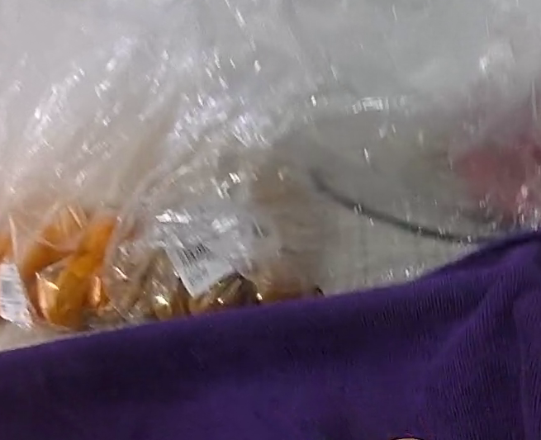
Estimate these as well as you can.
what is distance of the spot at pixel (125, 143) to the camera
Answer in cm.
28.9 cm

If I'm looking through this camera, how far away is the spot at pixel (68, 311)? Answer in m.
0.280 m

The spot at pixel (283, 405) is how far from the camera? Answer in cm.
18.7 cm

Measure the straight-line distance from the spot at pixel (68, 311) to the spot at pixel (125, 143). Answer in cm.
10.0 cm

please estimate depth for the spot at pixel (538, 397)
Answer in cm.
12.5 cm

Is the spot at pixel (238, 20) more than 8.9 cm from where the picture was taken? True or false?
True

